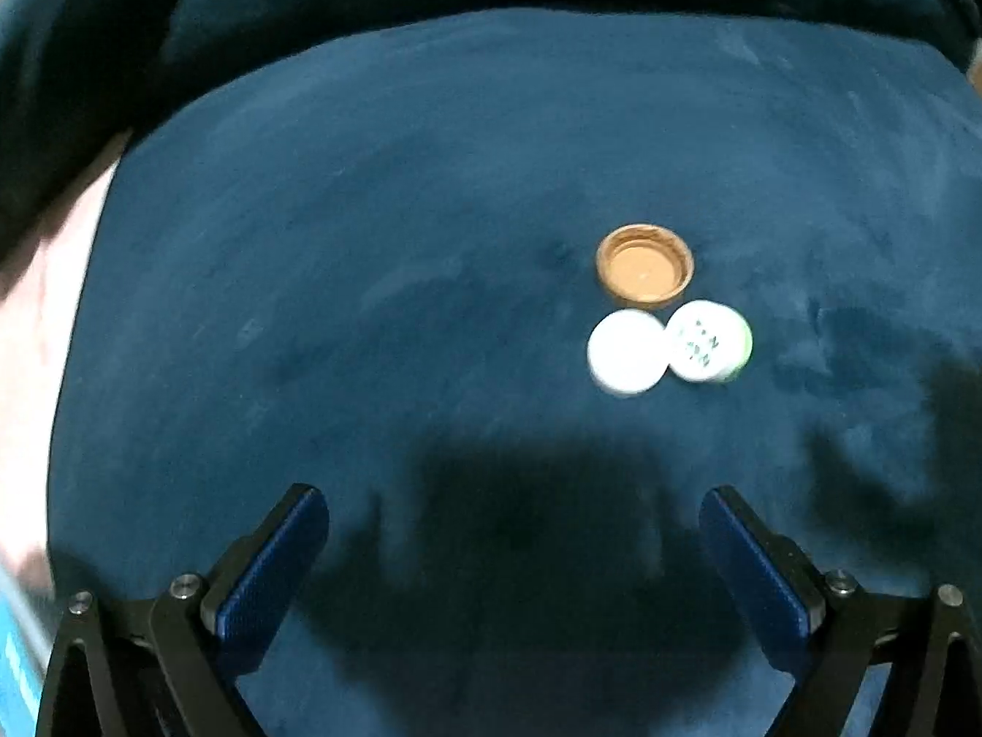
Prompt: Looking at this photo directly, which side of the picture is the tan cap located at (643, 268) on, right or left?
Options: left | right
Response: right

Prompt: Say the green-rimmed jar located at (709, 341) is blown leftward. Does it drift toward the middle or the edge of the image?
Options: the middle | the edge
Response: the middle

